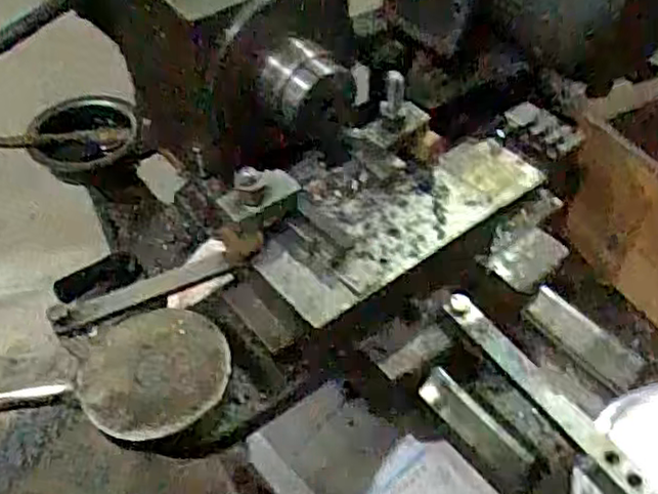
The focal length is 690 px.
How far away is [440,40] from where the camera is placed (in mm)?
630

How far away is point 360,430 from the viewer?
60.7 centimetres

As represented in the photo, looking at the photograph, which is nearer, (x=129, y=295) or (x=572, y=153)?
(x=129, y=295)

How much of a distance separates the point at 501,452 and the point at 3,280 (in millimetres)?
1558

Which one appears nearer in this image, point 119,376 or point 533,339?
point 119,376

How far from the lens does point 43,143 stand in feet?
2.677

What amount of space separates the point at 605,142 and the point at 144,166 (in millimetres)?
500

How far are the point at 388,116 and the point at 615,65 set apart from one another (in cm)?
23.2

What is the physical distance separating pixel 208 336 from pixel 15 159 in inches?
59.95

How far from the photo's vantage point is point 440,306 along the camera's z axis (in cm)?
51.6

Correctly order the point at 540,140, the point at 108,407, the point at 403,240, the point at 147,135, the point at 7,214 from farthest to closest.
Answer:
the point at 7,214 > the point at 147,135 > the point at 540,140 > the point at 403,240 > the point at 108,407

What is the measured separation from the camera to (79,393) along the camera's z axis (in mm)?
465

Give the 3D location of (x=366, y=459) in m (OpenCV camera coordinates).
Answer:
(0.034, 0.191, 0.623)

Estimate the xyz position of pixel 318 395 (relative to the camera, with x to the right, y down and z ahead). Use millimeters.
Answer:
(-9, 128, 600)

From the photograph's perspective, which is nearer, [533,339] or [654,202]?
[533,339]

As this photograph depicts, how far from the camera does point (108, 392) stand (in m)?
0.464

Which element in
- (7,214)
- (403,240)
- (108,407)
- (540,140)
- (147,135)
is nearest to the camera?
(108,407)

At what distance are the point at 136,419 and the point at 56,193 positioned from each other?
147.3cm

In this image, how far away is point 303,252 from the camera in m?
0.487

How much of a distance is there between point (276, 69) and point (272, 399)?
0.276 metres

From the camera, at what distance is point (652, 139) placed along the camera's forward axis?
0.797 m

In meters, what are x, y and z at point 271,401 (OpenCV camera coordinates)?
(-0.040, 0.107, 0.482)

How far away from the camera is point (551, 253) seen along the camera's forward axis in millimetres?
550
